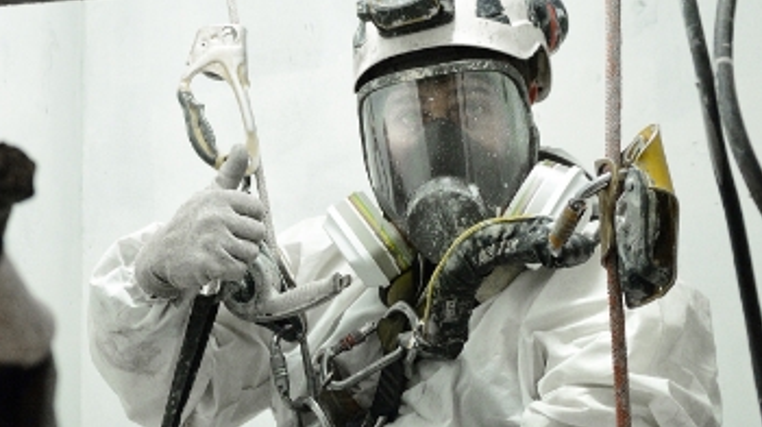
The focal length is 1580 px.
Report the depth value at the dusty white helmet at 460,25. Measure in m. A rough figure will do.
1.8 m
